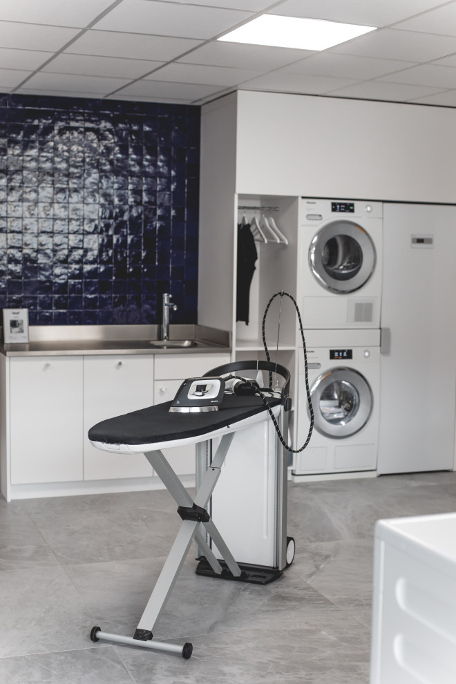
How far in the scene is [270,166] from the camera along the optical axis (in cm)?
496

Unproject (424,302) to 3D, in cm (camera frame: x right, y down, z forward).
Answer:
(135, -27, 540)

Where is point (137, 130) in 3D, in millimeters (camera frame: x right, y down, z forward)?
(-624, -1450, 5395)

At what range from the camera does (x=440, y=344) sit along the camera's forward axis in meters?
5.47

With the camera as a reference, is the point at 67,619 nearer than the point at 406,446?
Yes

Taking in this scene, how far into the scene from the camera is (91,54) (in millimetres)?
4125

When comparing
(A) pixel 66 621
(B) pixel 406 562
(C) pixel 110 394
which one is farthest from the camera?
(C) pixel 110 394

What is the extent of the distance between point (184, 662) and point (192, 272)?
330 centimetres

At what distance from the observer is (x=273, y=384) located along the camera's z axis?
369cm

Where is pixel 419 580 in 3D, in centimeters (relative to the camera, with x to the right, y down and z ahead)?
(34, 43, 142)

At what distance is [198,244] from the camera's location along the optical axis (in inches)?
223

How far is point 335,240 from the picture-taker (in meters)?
5.20

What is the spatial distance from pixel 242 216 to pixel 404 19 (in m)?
2.19

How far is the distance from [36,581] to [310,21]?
110 inches

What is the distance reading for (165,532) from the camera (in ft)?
13.7

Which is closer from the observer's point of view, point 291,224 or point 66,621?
point 66,621

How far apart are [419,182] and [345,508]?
224cm

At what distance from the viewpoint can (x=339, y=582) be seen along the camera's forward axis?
3.54 metres

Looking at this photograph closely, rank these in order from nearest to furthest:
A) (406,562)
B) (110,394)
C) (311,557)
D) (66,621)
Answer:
(406,562) < (66,621) < (311,557) < (110,394)

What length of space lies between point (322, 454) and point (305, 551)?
4.49 ft

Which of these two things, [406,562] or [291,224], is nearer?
[406,562]

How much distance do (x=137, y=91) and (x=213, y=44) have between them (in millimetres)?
1251

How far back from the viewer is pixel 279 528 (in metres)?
3.54
